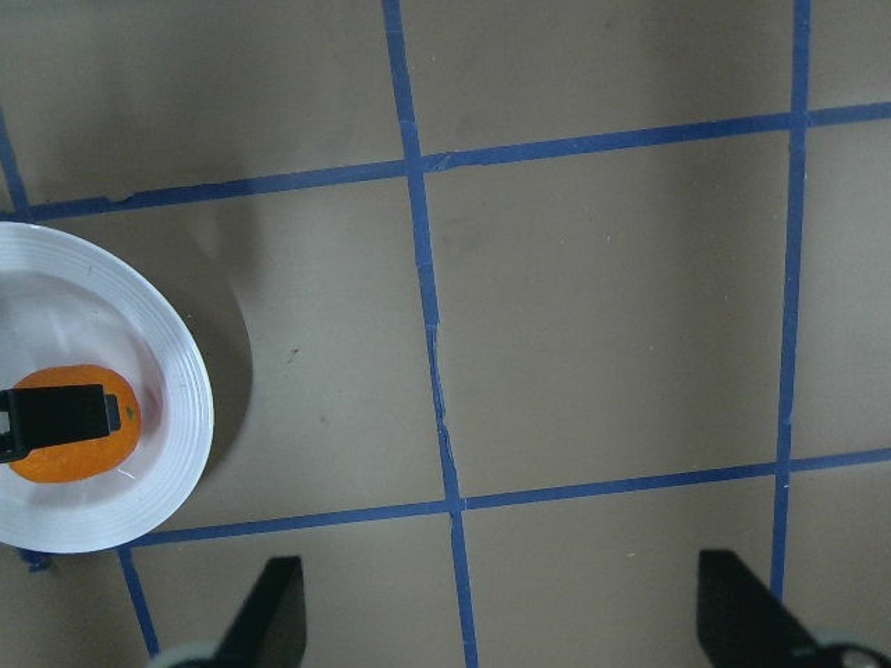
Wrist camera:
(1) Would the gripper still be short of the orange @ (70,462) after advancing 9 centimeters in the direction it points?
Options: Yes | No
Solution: Yes
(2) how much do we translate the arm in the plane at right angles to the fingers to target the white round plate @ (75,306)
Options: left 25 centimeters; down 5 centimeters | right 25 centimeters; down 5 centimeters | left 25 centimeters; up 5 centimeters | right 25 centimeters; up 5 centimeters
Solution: left 25 centimeters; up 5 centimeters
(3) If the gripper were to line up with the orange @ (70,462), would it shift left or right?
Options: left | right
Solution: left
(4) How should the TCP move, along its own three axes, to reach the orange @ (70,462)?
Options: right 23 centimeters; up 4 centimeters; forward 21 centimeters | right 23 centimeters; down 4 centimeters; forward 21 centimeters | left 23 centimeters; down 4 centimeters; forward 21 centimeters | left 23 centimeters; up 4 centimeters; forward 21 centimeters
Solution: left 23 centimeters; down 4 centimeters; forward 21 centimeters
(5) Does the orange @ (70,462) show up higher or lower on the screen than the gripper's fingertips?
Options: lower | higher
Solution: higher
